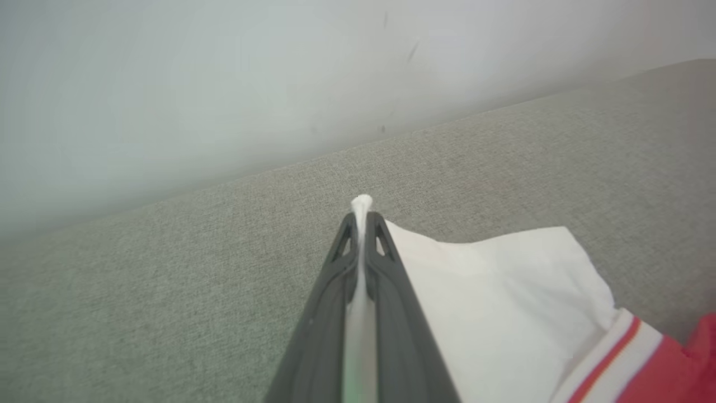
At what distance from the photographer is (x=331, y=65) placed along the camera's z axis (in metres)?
0.267

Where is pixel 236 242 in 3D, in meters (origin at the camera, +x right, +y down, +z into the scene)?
(-0.073, 0.017, 0.162)

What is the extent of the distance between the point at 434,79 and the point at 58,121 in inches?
14.47

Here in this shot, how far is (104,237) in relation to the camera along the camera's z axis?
0.559 ft

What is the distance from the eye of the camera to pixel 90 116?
0.213 m

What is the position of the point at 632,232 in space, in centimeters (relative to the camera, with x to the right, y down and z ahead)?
(18.3, 1.1, 17.2)

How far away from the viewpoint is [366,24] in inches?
9.83

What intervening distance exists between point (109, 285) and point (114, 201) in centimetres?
18.2

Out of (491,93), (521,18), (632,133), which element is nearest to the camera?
(632,133)

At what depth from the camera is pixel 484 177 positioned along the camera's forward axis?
20.1 centimetres

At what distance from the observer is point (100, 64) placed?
7.55 inches

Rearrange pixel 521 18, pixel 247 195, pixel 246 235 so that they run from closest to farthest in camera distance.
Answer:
1. pixel 246 235
2. pixel 247 195
3. pixel 521 18

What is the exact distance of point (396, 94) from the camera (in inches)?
12.60

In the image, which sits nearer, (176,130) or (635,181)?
(635,181)

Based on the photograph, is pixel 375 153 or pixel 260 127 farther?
pixel 260 127

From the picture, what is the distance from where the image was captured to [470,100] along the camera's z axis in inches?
14.48

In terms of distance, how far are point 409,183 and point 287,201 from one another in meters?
0.087

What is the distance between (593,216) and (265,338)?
219 millimetres

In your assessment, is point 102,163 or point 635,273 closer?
point 635,273

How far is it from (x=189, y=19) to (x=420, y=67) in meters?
0.229

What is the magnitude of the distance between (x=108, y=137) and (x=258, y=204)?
0.568 feet

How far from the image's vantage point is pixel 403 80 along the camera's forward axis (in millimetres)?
310

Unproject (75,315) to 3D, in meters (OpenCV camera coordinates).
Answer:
(-0.148, 0.053, 0.134)
